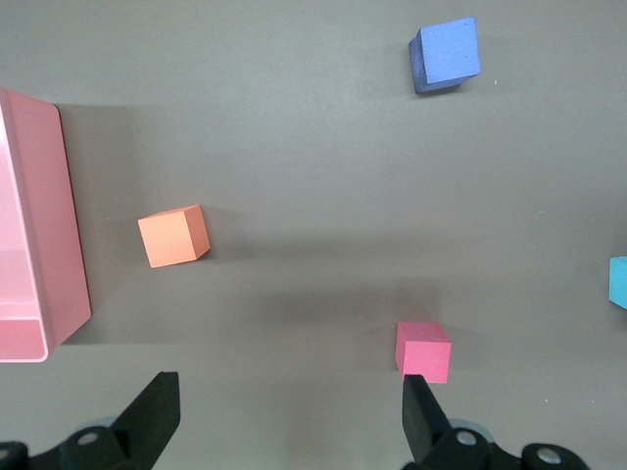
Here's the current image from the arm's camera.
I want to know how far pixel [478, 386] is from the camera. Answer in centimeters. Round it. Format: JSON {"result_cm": 56}
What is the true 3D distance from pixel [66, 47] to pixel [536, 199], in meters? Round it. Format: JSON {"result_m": 0.64}
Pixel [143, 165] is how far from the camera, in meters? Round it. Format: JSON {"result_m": 0.51}
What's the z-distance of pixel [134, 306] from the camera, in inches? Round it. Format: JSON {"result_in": 22}
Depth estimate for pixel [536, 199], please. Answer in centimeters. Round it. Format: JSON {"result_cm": 50}
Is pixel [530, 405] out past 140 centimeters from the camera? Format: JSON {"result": false}
